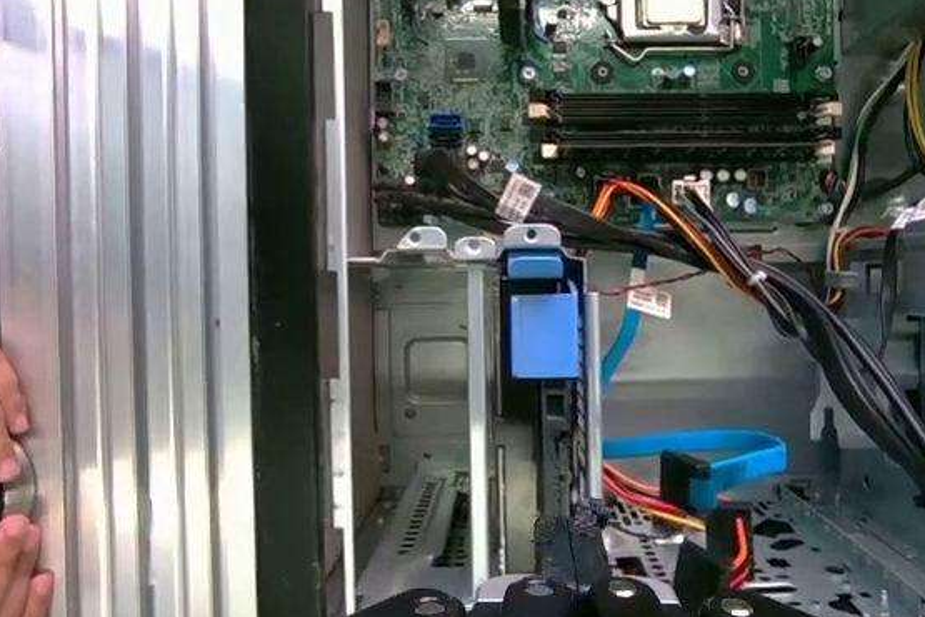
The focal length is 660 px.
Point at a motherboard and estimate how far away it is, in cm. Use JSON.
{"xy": [585, 30], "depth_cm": 34.5}
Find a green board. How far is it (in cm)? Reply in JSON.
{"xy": [445, 60], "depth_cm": 34.2}
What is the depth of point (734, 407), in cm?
36.9
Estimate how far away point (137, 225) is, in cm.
35.9
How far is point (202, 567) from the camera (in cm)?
36.3
